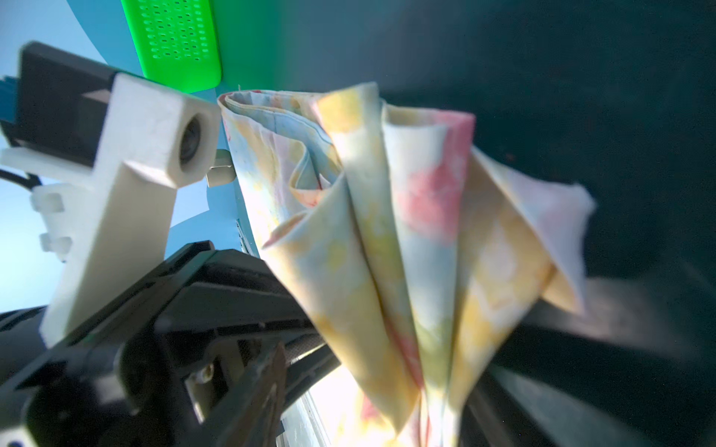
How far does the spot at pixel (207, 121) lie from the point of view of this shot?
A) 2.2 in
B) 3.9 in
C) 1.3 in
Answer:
B
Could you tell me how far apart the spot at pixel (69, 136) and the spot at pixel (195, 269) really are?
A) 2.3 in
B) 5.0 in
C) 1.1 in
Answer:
A
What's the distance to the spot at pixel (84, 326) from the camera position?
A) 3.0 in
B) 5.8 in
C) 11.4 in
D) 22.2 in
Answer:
A
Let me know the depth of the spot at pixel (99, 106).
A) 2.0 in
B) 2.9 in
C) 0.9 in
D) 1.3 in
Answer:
B
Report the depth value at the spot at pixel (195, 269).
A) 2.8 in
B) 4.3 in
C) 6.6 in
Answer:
B
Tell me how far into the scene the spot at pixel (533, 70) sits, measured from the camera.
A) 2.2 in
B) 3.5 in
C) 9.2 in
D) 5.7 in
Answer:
A
